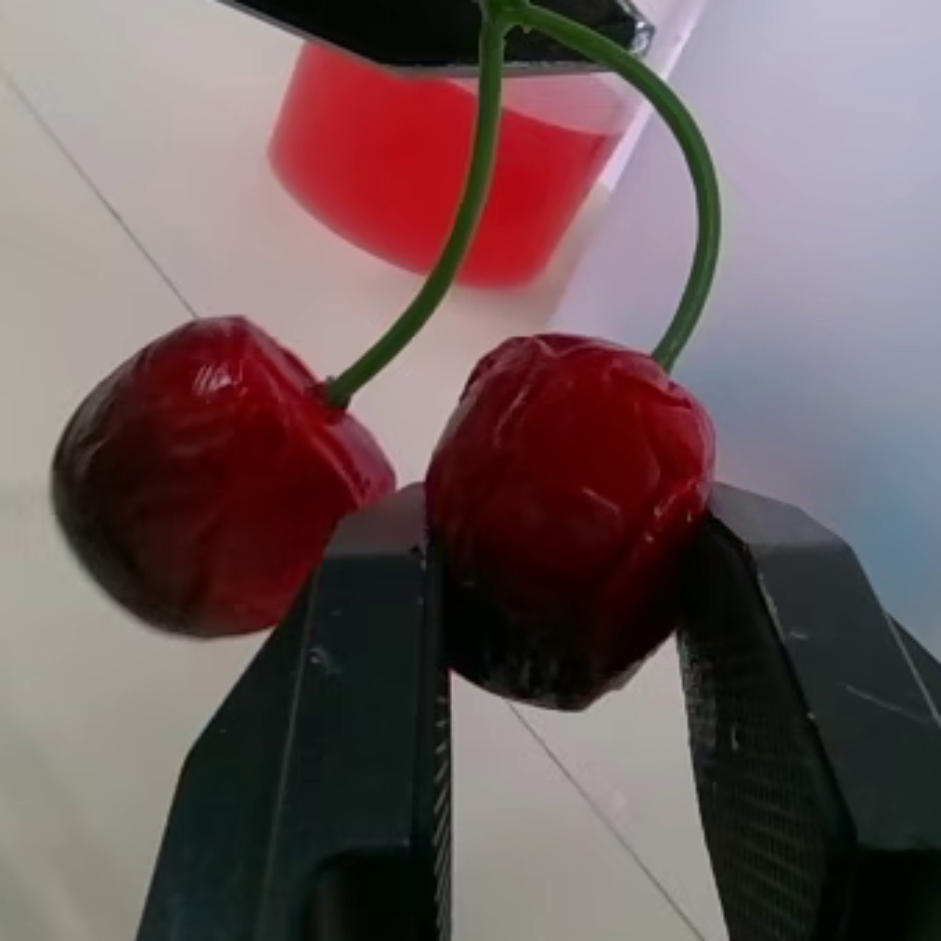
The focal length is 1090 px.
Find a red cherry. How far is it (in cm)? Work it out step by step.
Pixel: (212, 474)
Edge pixels: (103, 588), (314, 377)
Apparent span = sqrt((314 - 103)**2 + (588 - 377)**2) = 298 px
True span ~ 2.7 cm
Distance from the camera = focal length * true span / apparent span = 1090 * 2.7 / 298 = 9.9 cm
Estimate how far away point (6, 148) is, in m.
0.446
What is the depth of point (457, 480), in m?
0.087
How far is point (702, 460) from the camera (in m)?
0.086
